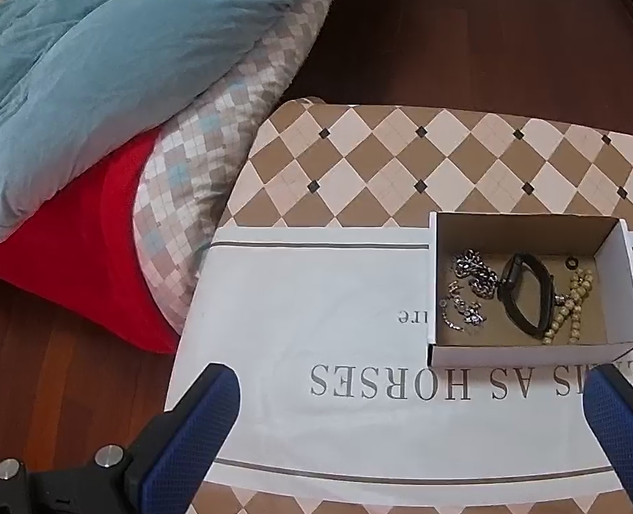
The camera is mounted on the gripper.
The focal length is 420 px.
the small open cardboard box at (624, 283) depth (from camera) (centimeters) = 29
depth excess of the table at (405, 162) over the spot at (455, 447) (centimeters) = 15
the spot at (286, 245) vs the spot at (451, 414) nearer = spot at (451, 414)
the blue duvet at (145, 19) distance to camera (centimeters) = 47
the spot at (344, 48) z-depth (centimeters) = 132
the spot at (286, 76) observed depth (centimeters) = 65
